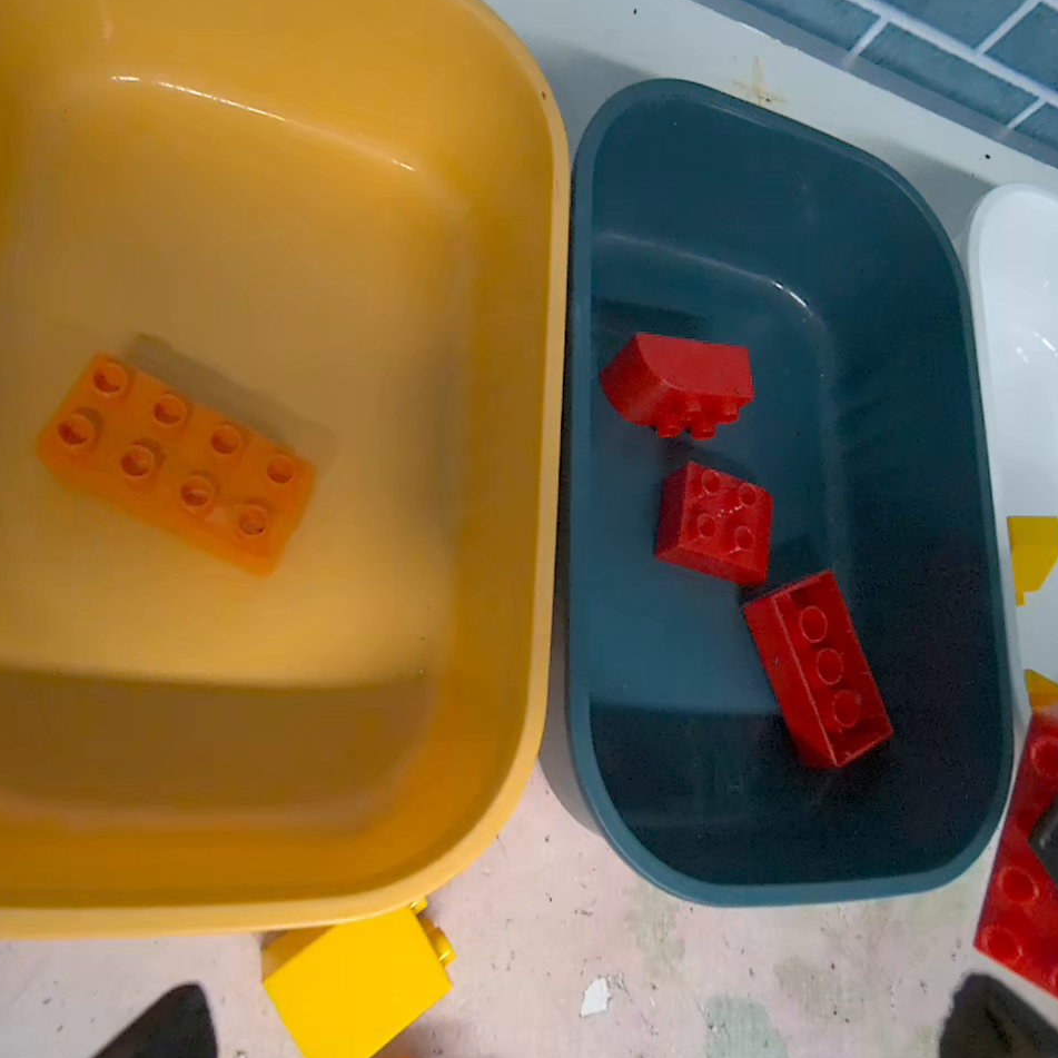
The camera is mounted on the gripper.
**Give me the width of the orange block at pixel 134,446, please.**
1.3 inches

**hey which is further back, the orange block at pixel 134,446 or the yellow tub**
The yellow tub

